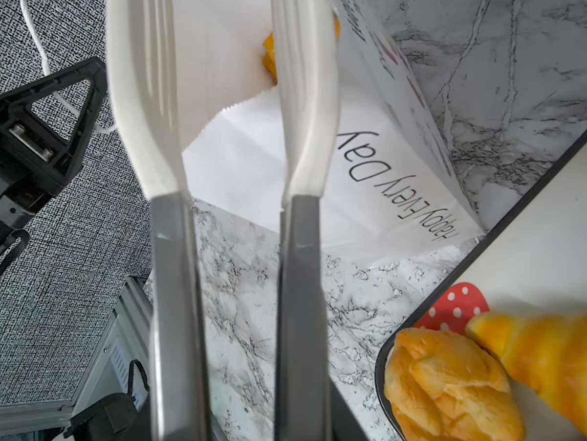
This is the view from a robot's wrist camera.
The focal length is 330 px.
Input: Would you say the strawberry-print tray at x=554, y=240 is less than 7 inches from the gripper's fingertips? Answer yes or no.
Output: no
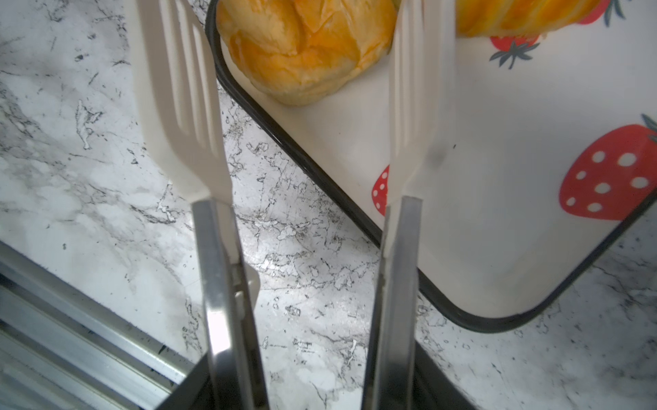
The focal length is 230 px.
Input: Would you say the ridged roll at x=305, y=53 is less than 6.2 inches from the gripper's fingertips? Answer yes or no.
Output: yes
